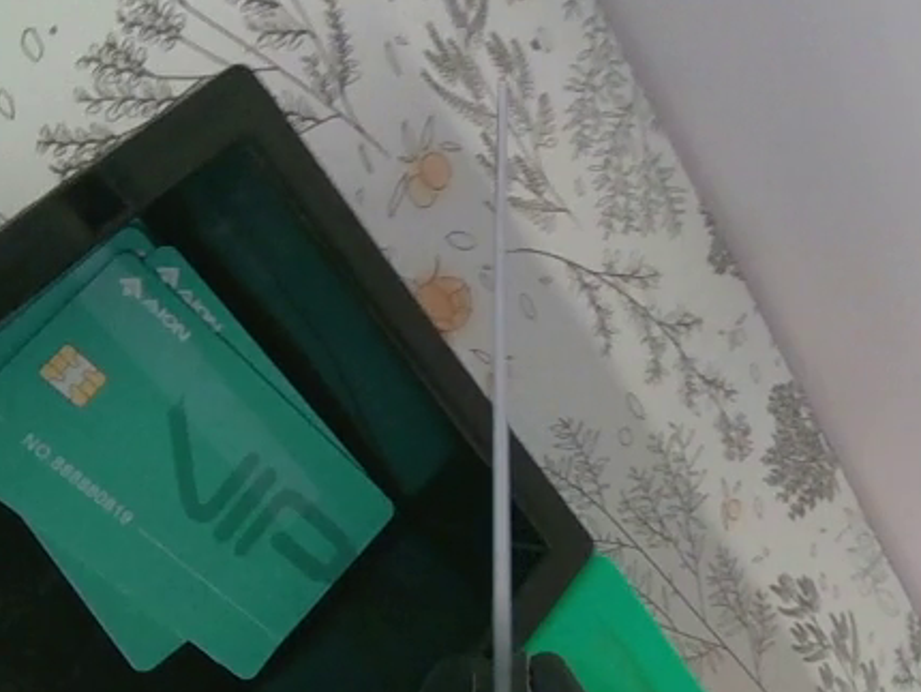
A person stands in front of the camera, facing it. Which of their hands, left or right, is farther from the teal credit card seen at column 178, row 483?
left
Which way should I slide the picture under the crop box to centre the teal credit card seen at column 178, row 483, left or right?
right
